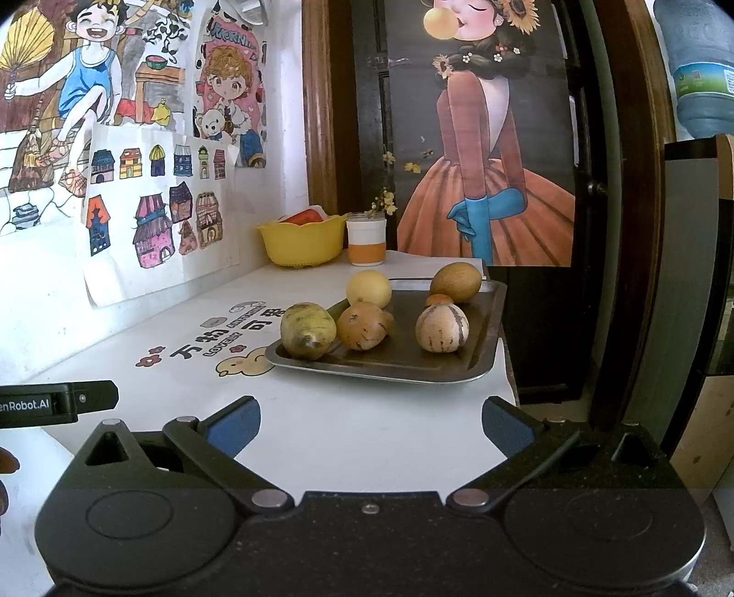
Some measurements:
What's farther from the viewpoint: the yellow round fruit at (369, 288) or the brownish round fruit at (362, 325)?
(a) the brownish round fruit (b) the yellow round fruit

(b)

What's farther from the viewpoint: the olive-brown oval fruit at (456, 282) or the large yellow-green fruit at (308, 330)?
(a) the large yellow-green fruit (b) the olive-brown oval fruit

(b)

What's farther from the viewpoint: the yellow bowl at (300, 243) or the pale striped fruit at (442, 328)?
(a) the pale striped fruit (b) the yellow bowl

(b)

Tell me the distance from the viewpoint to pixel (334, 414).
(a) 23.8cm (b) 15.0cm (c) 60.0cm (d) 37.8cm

(a)

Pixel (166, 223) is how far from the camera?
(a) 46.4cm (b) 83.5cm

(a)

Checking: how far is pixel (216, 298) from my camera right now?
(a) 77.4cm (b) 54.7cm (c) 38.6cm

(b)

